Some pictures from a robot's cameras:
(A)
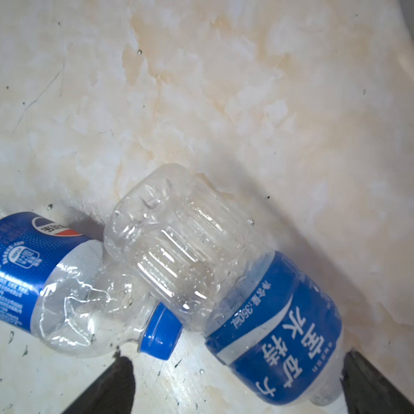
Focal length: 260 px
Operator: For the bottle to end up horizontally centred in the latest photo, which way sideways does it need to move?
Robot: Right.
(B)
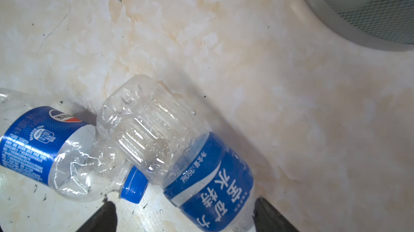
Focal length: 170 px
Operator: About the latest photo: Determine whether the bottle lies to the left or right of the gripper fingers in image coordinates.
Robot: Left.
